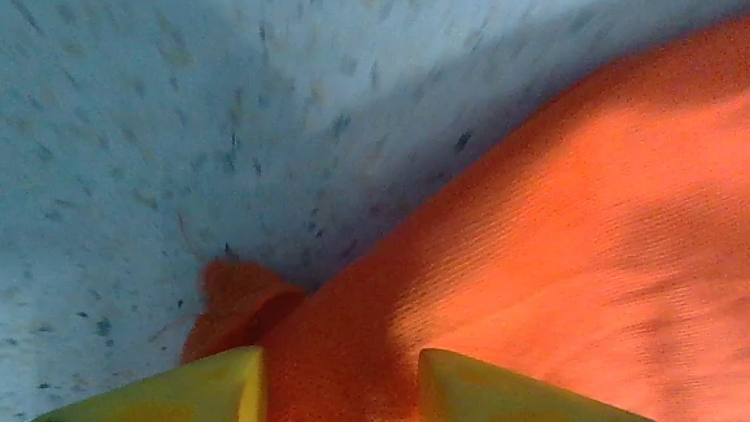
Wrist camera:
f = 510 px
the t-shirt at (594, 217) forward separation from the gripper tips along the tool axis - 0.035 metres
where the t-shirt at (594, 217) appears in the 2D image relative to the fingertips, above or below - above
